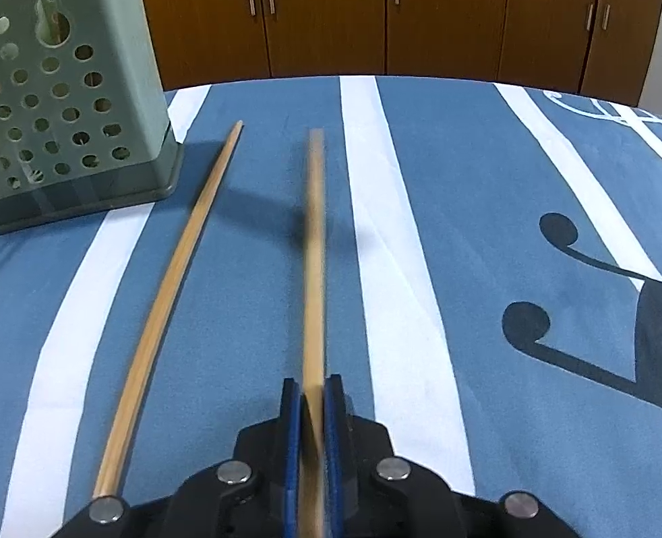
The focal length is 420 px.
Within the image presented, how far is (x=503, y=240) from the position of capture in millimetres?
180

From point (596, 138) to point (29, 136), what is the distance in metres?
0.371

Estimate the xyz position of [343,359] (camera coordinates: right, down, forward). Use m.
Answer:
(0.004, 0.031, 0.140)

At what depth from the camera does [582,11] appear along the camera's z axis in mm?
1077

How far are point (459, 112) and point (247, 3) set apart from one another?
1.104 m

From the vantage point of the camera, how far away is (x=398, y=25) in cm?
115.6

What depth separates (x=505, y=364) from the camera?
0.137 m

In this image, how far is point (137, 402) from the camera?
0.414 ft

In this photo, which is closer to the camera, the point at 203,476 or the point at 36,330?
the point at 203,476

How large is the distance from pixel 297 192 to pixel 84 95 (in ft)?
0.383

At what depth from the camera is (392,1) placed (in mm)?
1096

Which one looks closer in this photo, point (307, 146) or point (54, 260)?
point (54, 260)

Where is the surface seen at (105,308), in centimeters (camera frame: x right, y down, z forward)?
(-9.5, 1.6, 15.7)

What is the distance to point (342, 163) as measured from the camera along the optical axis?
0.223 m

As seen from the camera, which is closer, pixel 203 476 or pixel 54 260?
pixel 203 476

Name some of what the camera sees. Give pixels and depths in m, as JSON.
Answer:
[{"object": "blurred chopstick", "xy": [314, 255], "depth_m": 0.168}]

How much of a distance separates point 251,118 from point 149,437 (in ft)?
0.702

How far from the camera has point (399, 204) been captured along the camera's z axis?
19.8 centimetres
